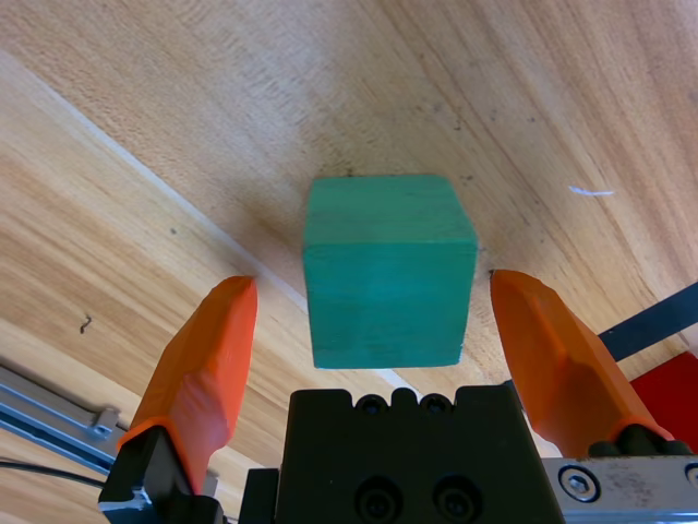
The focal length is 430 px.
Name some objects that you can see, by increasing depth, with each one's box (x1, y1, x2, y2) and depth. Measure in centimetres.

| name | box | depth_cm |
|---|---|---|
| red object | [119, 277, 257, 493] | 9.5 |
| green wooden block | [303, 175, 478, 369] | 9.8 |
| black flat strip | [599, 283, 698, 361] | 15.9 |
| red object | [631, 353, 698, 452] | 16.7 |
| metal rail | [0, 366, 217, 496] | 17.1 |

